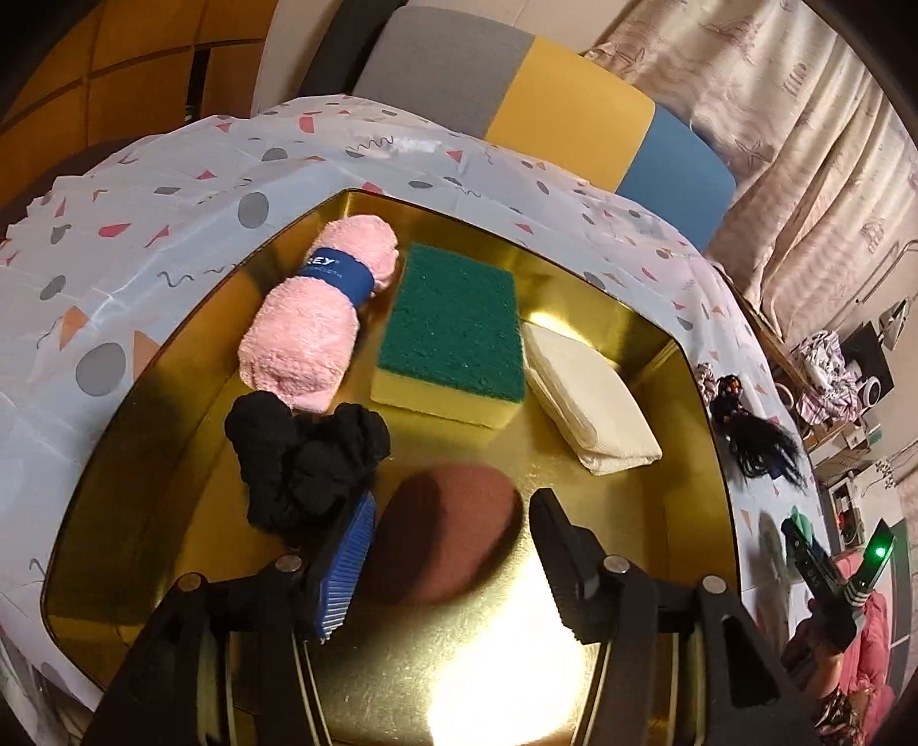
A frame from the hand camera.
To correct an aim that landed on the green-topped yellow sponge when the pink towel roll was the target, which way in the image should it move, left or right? left
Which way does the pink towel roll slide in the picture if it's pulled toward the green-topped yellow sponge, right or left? right
